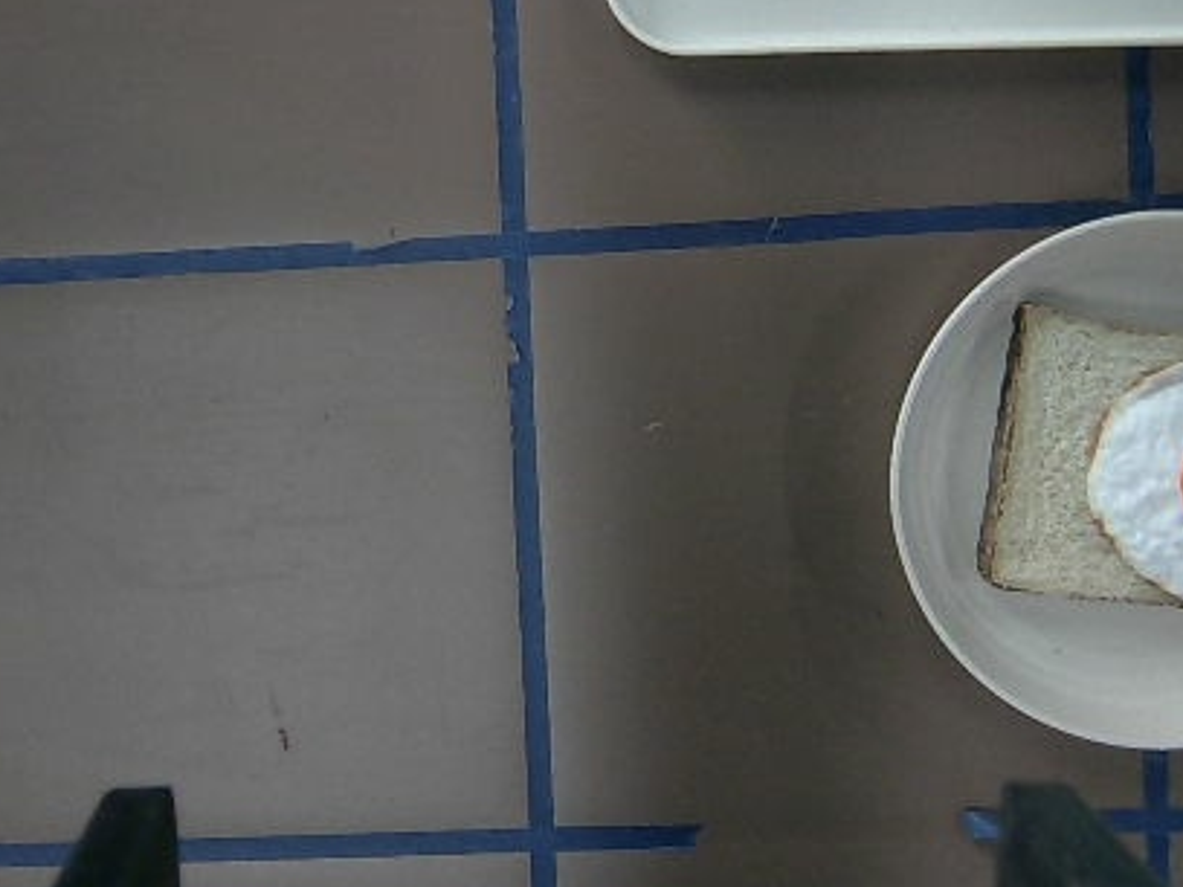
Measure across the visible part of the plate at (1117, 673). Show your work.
Actual size ~ 19.9 cm
Edge pixels: (1140, 213), (1140, 746)
Size in the image = 746 - 213 = 533 px
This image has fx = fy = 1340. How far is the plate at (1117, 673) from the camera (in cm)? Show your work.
Depth = focal length * actual size / size in the image = 1340 * 19.9 / 533 = 50.0 cm
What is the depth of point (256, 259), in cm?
53.5
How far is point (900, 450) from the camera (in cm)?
49.6
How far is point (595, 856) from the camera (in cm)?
53.8
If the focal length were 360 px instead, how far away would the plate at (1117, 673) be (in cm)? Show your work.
Depth = focal length * actual size / size in the image = 360 * 19.9 / 533 = 13.4 cm
